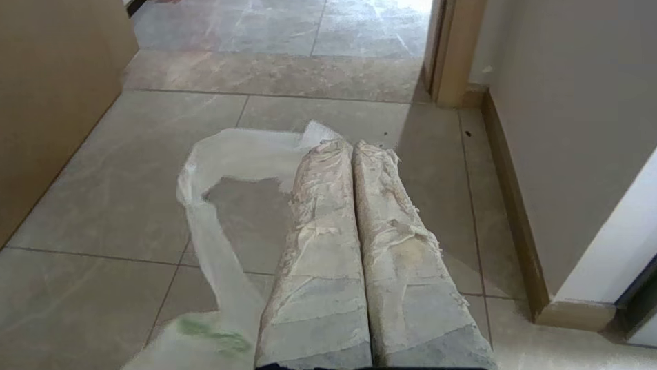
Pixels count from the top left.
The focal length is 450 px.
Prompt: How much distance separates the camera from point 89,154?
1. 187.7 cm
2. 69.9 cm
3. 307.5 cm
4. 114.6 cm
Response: 4.

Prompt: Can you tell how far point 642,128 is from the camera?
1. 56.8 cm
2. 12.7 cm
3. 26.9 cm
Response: 1.

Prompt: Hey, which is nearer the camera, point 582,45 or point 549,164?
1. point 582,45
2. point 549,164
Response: 1.

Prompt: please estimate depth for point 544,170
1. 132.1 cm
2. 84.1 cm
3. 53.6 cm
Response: 2.

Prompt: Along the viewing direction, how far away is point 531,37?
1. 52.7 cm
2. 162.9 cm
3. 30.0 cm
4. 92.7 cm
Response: 4.

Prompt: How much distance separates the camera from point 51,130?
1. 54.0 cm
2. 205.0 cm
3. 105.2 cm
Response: 3.

